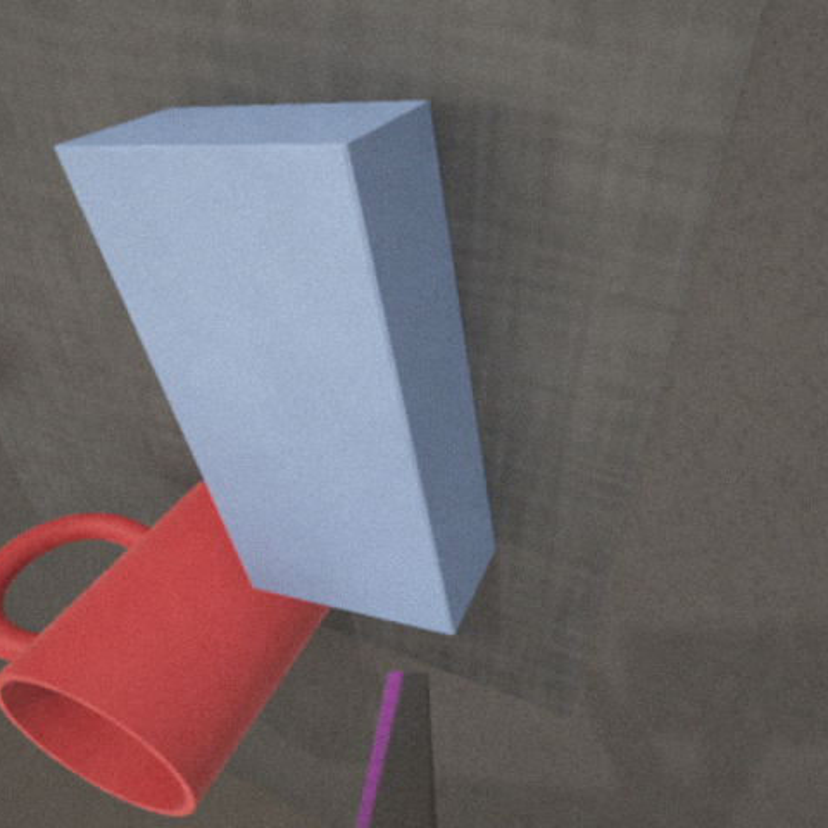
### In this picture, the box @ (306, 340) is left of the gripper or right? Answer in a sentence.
The side of the gripper that the box @ (306, 340) is on is the right.

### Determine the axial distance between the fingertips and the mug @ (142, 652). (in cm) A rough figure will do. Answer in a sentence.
The forward offset of the mug @ (142, 652) from the gripper's fingertips along the gripper's pointing direction is 8 cm.

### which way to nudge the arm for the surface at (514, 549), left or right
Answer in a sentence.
Aligning the TCP with the surface at (514, 549) requires a shift to the right.

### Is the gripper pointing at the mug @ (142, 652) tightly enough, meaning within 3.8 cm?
No

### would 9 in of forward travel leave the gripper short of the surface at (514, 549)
No

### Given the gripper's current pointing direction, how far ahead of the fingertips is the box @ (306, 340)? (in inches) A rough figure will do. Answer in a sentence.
The box @ (306, 340) lies ahead of the gripper tips, along the gripper axis, by 3 in.

